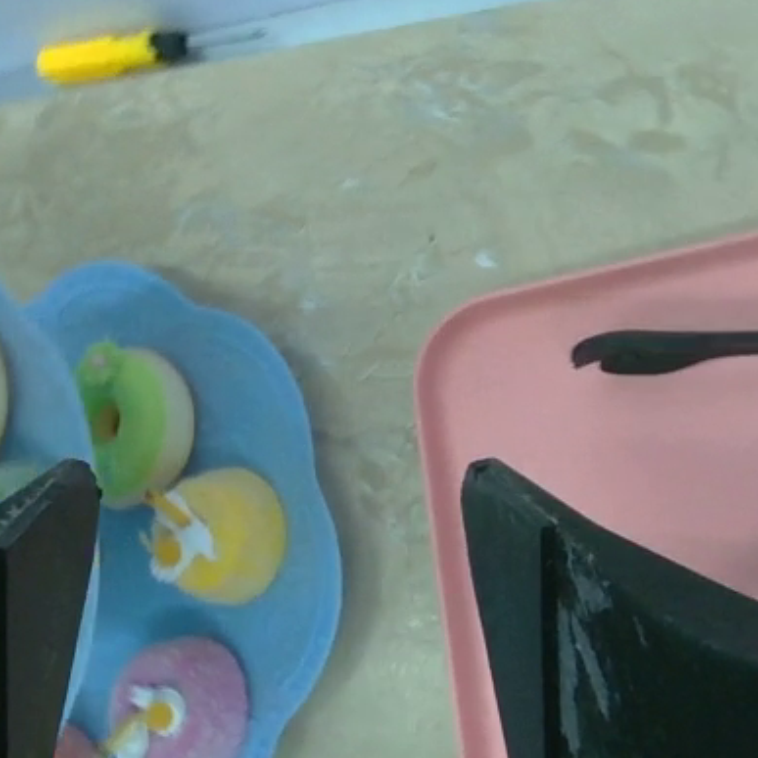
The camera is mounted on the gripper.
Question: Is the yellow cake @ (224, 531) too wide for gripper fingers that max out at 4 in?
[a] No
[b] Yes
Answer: a

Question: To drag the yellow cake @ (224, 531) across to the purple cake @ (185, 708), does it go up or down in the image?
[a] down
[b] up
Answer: a

